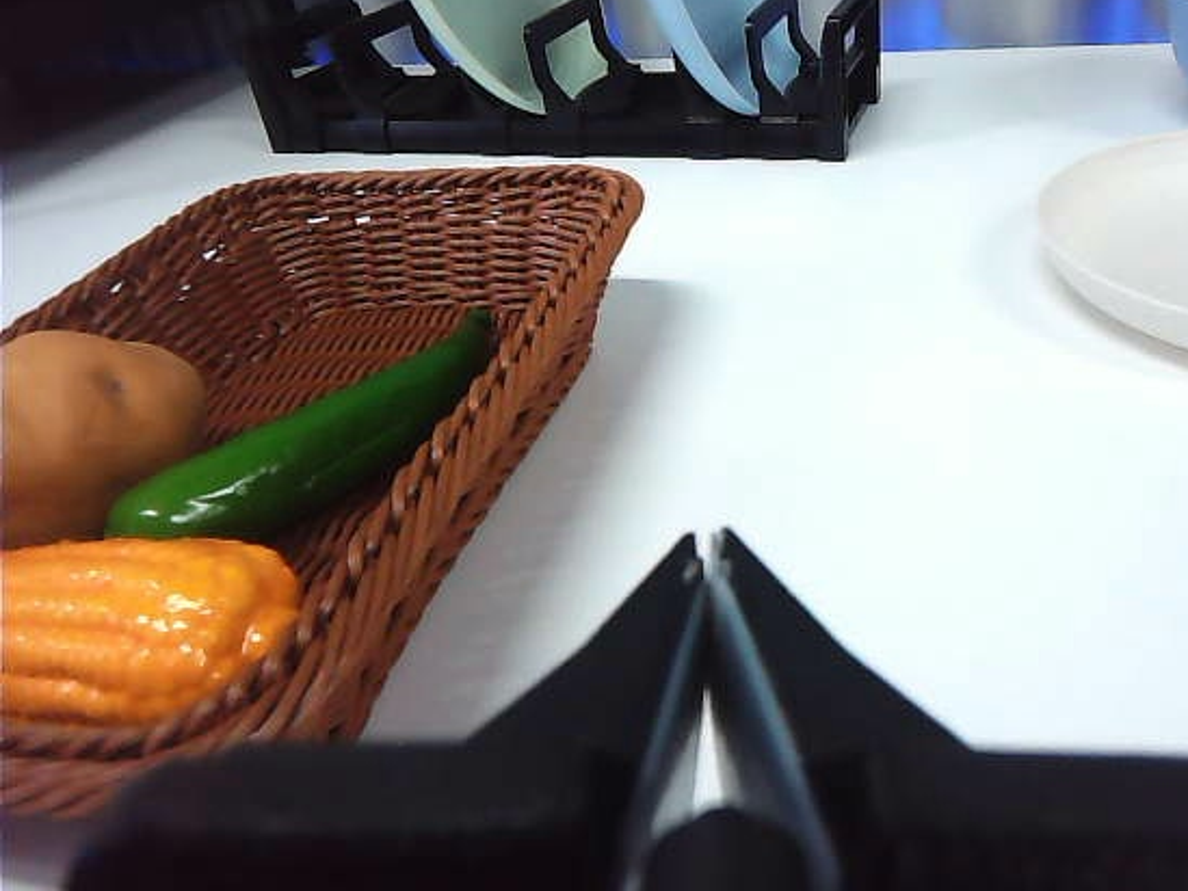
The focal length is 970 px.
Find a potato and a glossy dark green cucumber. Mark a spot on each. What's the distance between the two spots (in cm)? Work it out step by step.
Potato: pixel (87, 420), depth ≈ 26.8 cm
Glossy dark green cucumber: pixel (306, 448), depth ≈ 29.1 cm
Difference across the image ≈ 5.1 cm
Depth difference = 29.1 − 26.8 = 2.3 cm
Distance = √(difference across the image² + depth difference²) = √(5.1² + 2.3²) = 5.6 cm
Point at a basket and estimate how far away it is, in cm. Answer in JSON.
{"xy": [544, 316], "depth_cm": 29.9}
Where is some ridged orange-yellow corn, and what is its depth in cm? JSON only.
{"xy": [130, 628], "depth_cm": 21.9}
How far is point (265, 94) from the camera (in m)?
0.670
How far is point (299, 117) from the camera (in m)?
0.676
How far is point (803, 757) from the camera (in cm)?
7.5
